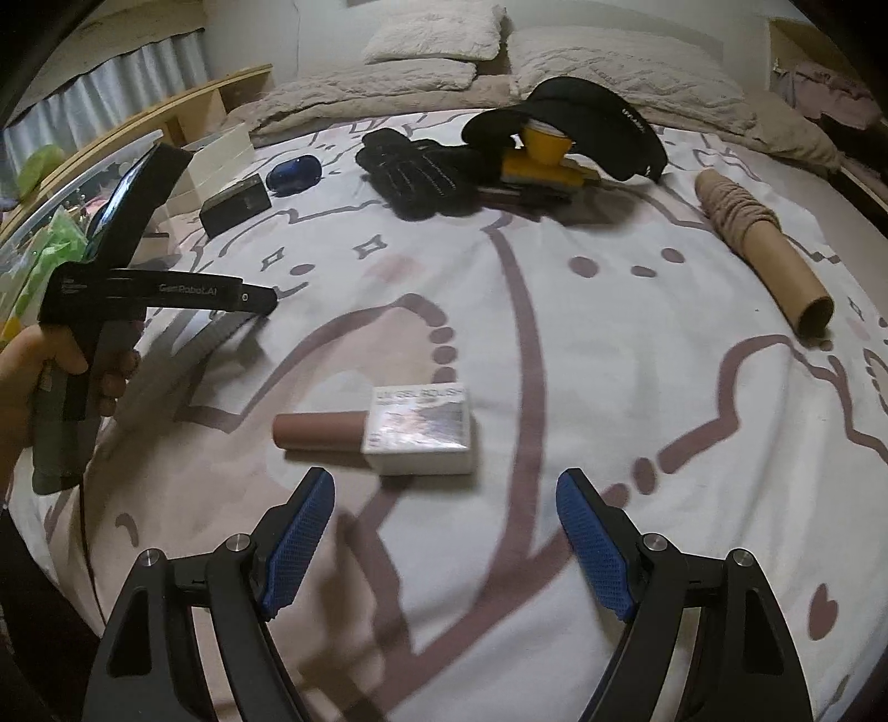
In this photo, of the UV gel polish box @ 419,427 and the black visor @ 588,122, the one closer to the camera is the UV gel polish box.
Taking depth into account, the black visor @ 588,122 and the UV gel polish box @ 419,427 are 0.28 m apart.
